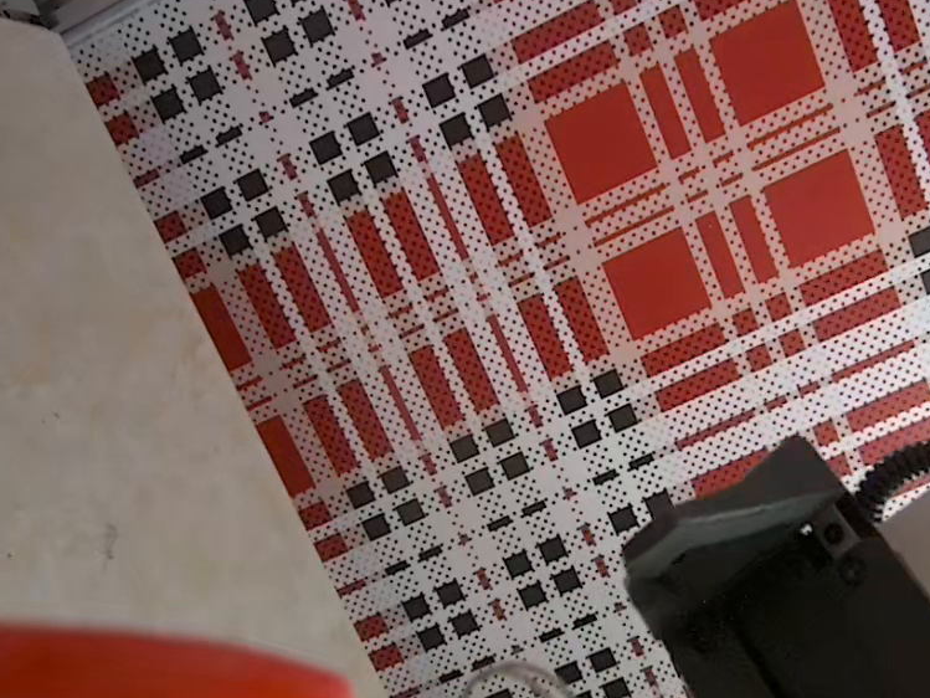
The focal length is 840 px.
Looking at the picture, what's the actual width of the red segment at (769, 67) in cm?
Probably around 7.1 centimetres.
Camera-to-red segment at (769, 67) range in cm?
65.1 centimetres, roughly.
